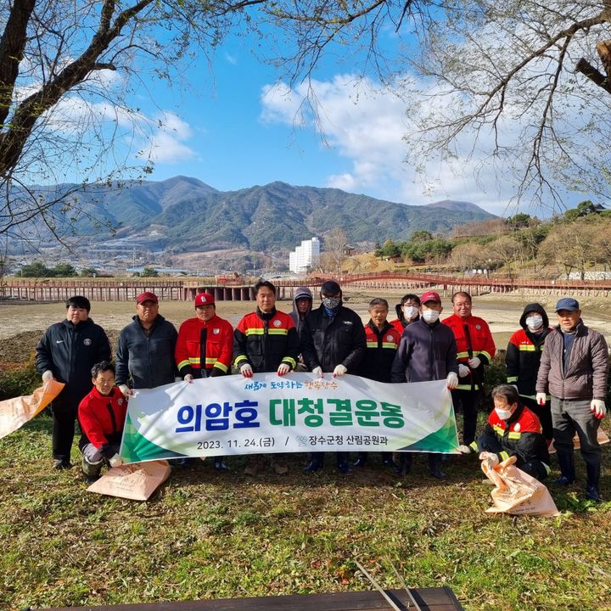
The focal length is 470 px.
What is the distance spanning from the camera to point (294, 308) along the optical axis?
5719 millimetres

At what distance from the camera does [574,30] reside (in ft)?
22.0

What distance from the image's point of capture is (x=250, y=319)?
5258mm

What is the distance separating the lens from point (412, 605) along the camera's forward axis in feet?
7.07

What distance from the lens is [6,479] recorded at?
5.02m

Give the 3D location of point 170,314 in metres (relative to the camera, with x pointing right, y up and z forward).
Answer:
(-10.18, -0.67, 35.66)

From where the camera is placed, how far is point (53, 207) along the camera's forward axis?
236 inches

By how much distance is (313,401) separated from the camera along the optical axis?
5.18m

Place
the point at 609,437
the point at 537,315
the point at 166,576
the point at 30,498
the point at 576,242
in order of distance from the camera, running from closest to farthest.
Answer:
the point at 166,576 → the point at 30,498 → the point at 537,315 → the point at 609,437 → the point at 576,242

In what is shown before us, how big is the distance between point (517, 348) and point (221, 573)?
4132 millimetres

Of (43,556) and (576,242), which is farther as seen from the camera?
(576,242)

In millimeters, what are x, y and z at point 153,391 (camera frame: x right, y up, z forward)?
(-1669, -944, 5160)

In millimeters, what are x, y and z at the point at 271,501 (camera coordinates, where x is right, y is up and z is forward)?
(-331, -1890, 4531)

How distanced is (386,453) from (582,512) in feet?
6.51

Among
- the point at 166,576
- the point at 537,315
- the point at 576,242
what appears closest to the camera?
the point at 166,576

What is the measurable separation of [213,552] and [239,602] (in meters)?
1.75

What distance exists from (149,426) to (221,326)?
4.30ft

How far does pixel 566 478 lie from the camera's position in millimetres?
5102

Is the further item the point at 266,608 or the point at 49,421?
the point at 49,421

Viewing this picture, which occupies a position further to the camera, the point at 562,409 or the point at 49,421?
the point at 49,421

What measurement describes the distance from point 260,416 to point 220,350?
0.89 metres

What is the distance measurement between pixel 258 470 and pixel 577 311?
148 inches

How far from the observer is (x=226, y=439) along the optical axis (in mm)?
4949
